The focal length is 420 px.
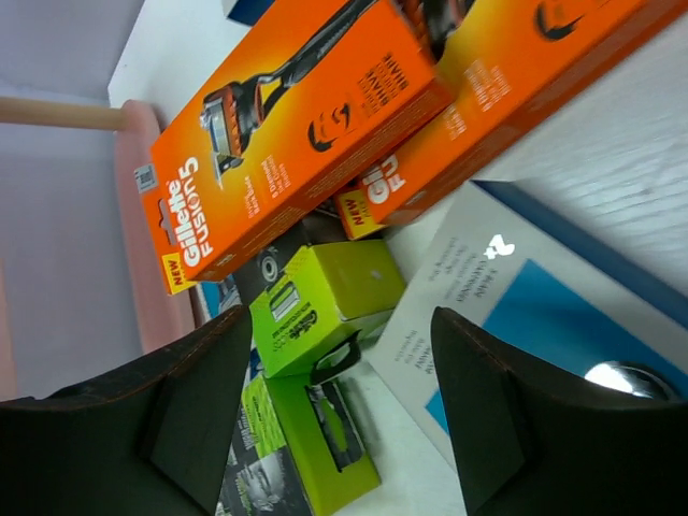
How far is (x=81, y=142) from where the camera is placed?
723 mm

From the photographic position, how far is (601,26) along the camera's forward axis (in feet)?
0.464

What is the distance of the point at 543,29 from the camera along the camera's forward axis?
155mm

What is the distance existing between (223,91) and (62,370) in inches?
24.02

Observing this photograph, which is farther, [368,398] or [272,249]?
[368,398]

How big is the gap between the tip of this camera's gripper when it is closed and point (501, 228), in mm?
73

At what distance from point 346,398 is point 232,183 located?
0.168m

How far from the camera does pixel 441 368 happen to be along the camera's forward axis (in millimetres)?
133

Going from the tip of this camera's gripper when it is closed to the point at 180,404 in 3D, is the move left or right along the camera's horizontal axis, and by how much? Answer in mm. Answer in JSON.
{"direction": "left", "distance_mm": 31}

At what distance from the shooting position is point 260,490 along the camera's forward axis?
0.972 ft

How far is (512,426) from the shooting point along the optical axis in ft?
0.249

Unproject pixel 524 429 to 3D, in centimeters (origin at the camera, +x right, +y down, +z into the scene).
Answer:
(3.1, 2.9, 7.1)

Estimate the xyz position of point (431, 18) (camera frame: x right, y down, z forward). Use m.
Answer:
(0.041, -0.109, 0.193)

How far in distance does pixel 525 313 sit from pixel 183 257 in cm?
18.9

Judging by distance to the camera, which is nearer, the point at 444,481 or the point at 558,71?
the point at 558,71

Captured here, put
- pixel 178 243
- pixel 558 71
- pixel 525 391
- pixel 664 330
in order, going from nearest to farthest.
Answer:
pixel 525 391 → pixel 664 330 → pixel 558 71 → pixel 178 243

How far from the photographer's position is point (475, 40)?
177mm

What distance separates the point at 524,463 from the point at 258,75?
8.41 inches

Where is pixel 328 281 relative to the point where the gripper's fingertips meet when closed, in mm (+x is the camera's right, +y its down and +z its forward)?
(-4, -6, 71)

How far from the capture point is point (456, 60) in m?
0.185

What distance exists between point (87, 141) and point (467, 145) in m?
0.754

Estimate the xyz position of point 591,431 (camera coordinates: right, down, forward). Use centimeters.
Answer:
(3.1, 2.1, 5.1)

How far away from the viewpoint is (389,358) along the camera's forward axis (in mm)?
216

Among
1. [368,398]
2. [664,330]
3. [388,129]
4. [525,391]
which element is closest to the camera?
[525,391]

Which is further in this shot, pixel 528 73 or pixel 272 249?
pixel 272 249

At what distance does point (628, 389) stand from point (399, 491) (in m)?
0.180

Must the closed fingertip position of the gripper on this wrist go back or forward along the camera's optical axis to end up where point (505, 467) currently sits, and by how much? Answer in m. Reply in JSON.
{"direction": "back", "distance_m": 0.070}
